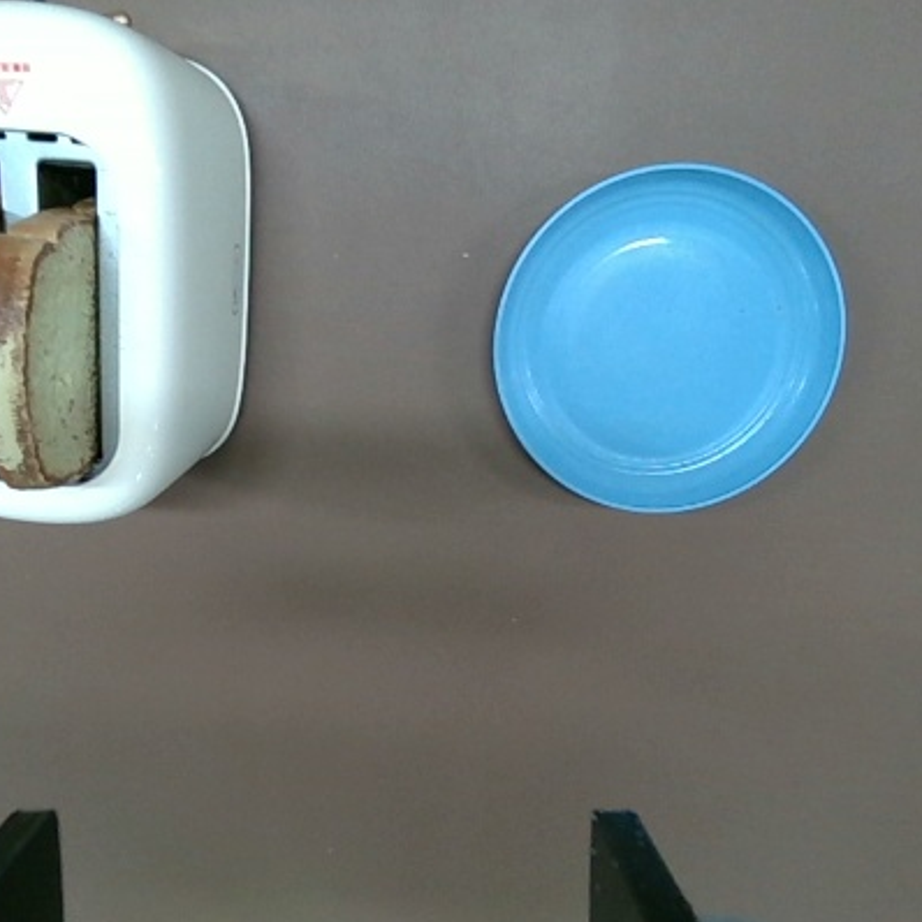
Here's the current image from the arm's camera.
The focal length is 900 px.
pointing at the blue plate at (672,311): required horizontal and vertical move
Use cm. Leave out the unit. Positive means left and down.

(-17.8, -13.4)

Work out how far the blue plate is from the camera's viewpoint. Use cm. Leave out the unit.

52.3

